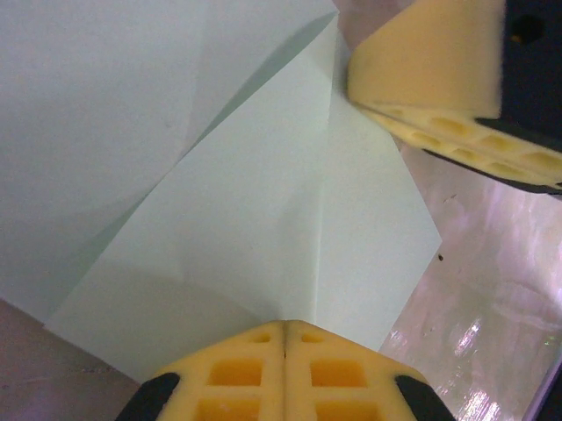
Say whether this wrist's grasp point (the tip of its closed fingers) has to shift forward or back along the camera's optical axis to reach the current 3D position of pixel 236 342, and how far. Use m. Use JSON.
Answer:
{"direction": "back", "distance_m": 0.018}

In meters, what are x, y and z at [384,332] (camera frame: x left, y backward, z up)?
(-0.037, -0.124, -0.044)

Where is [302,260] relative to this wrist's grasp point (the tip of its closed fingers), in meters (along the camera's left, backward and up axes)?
(-0.005, -0.003, 0.016)

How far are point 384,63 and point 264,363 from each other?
7.6cm

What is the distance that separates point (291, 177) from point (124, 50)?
4.8cm

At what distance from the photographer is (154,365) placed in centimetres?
7.5

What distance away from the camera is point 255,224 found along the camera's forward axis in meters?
0.087

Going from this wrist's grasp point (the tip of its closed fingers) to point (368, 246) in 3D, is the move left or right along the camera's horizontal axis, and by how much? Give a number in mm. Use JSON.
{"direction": "right", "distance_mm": 28}

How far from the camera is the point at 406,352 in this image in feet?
0.441

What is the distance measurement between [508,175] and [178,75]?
3.79 inches

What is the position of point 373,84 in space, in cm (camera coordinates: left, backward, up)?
(-2.4, -9.0, 3.3)

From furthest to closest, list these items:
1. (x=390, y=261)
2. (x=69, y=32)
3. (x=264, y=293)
1. (x=390, y=261)
2. (x=264, y=293)
3. (x=69, y=32)

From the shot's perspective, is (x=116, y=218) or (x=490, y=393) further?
(x=490, y=393)

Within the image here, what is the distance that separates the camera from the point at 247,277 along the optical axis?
87 mm

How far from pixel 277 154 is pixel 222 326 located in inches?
1.78

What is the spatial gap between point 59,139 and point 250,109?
0.134 feet

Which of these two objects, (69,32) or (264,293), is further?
(264,293)

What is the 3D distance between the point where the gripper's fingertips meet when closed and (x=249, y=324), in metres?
0.011

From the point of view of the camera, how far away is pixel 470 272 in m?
0.159

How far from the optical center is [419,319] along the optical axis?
0.451ft

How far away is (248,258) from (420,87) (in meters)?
0.058

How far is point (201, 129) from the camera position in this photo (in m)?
0.076

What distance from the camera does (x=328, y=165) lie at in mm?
100

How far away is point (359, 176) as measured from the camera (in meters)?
0.108

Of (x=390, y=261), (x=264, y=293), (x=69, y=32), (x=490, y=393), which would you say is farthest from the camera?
(x=490, y=393)

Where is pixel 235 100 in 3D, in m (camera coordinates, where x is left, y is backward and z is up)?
(0.011, -0.081, 0.026)

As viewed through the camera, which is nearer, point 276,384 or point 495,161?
point 276,384
